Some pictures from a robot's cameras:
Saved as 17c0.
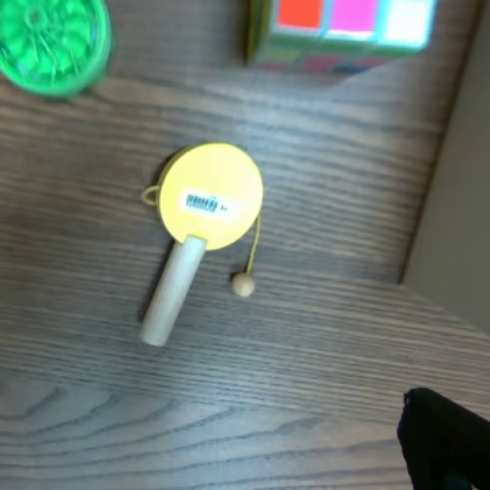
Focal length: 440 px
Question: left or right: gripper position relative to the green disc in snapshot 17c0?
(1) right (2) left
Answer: 1

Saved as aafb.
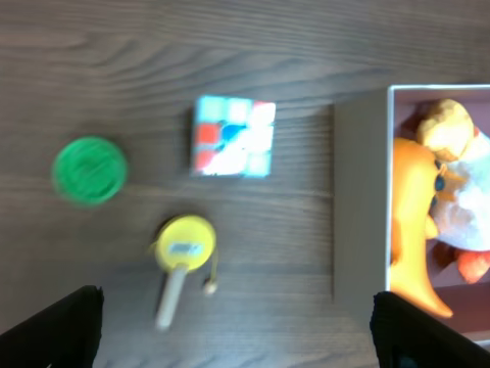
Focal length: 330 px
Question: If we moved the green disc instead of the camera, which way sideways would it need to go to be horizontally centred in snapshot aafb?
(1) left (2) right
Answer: 2

